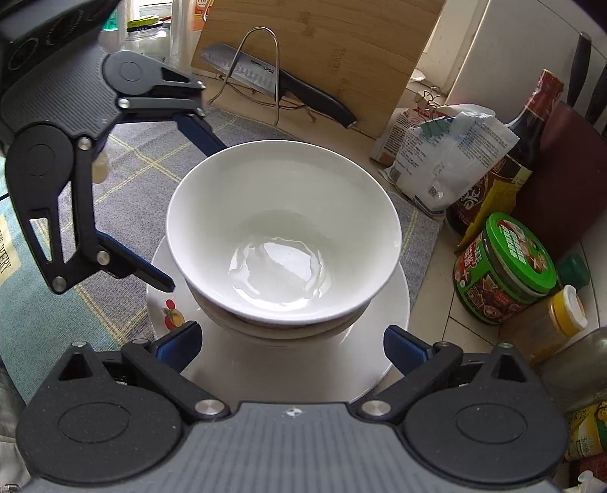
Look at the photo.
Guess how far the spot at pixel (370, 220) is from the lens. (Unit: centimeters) 13.8 centimeters
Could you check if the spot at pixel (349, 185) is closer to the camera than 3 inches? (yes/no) No
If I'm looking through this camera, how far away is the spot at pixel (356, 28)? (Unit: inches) 10.6 inches
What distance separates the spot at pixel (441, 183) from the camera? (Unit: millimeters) 292 millimeters
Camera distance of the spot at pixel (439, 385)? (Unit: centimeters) 6.6 centimeters
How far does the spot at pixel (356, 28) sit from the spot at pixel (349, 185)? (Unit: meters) 0.294 meters
